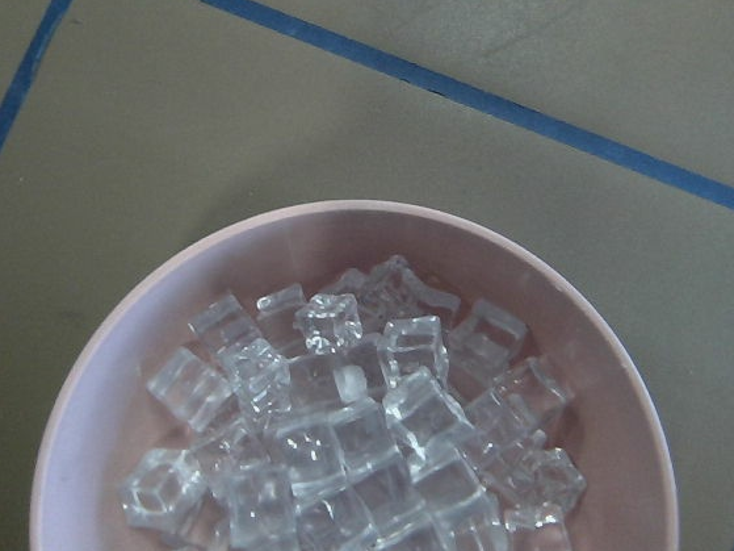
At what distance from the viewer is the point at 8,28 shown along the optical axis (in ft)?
0.978

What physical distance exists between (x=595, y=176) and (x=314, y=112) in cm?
14.2

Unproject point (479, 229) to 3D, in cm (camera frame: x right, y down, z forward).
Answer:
(3.7, -1.5, 19.7)

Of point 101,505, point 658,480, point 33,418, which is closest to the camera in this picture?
point 658,480

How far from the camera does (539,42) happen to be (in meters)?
0.302

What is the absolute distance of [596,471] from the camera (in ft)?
0.752

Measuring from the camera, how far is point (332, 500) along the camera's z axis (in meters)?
0.228

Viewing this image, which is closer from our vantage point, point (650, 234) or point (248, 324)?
point (248, 324)

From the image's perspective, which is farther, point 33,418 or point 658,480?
point 33,418

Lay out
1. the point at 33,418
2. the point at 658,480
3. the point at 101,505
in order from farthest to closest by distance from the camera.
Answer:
the point at 33,418, the point at 101,505, the point at 658,480

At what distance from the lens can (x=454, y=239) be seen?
0.679ft

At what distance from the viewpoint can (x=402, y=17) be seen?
0.991 feet

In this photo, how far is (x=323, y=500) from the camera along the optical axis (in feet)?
0.747

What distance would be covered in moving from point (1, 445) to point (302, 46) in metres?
0.241

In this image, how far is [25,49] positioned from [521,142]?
0.252 meters

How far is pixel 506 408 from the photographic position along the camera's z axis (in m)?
0.239

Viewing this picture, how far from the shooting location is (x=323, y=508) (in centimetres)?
22.7

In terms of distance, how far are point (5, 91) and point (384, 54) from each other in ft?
0.621

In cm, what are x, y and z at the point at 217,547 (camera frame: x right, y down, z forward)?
(-6.0, 10.9, 24.6)

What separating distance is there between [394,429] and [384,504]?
2.7 cm

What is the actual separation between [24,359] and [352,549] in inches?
7.17

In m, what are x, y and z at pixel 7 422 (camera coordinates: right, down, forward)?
(-0.172, 0.070, 0.289)

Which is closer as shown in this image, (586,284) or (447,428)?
(447,428)
